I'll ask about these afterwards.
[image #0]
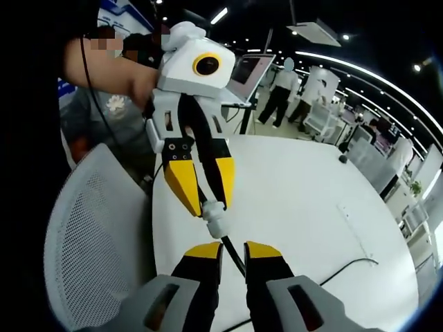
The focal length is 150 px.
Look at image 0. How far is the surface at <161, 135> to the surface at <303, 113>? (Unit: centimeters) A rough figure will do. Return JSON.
{"value_cm": 371}

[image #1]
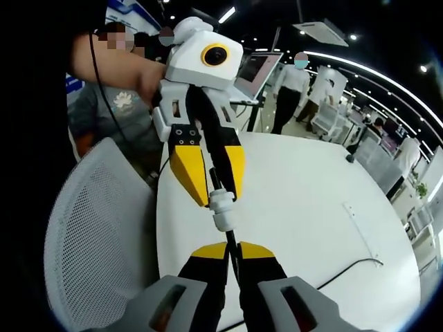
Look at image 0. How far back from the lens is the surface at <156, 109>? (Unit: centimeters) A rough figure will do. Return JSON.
{"value_cm": 13}

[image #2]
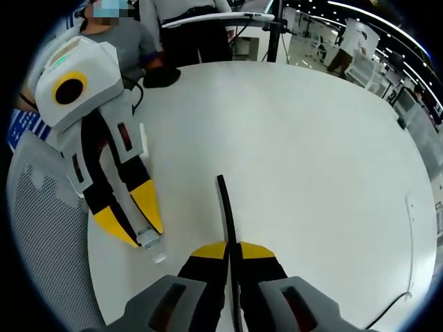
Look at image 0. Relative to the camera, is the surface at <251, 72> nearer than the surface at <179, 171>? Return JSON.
{"value": false}

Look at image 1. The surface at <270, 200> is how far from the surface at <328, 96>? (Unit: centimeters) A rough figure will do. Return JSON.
{"value_cm": 327}

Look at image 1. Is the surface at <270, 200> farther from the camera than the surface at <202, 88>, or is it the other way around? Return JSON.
{"value": "surface at <270, 200>"}

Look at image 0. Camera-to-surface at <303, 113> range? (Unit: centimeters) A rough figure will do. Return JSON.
{"value_cm": 300}

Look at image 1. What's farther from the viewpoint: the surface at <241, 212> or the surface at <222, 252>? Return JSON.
{"value": "surface at <241, 212>"}

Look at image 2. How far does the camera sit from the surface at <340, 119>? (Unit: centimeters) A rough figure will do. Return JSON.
{"value_cm": 21}

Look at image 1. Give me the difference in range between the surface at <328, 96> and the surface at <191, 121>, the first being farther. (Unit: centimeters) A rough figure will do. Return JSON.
{"value_cm": 215}

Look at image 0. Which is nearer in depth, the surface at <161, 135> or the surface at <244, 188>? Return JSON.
{"value": "surface at <161, 135>"}

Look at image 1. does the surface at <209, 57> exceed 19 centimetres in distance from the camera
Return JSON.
{"value": false}

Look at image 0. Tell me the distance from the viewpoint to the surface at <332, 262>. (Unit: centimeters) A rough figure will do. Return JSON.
{"value_cm": 25}

